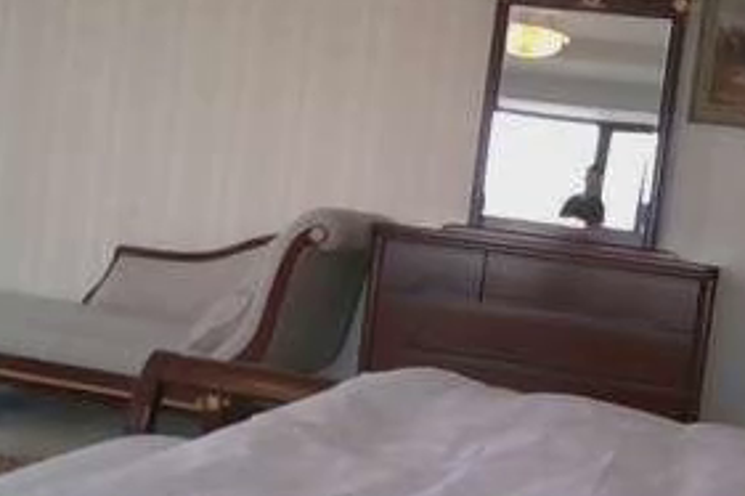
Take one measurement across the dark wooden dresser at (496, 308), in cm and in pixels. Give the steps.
Physical span ≈ 107.4 cm
Opposite edges: (373, 288), (705, 342)
Span in the image = √((705 − 373)² + (342 − 288)²) = 336 px
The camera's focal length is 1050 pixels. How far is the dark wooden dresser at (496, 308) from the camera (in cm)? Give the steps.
Distance = focal length × physical span ÷ span in the image = 1050 × 107.4 ÷ 336 = 335.6 cm
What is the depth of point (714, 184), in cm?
364.1
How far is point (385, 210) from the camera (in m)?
3.823
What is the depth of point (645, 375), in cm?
325.5
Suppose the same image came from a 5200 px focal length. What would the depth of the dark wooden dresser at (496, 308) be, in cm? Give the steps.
Distance = focal length × physical span ÷ span in the image = 5200 × 107.4 ÷ 336 = 1662.1 cm
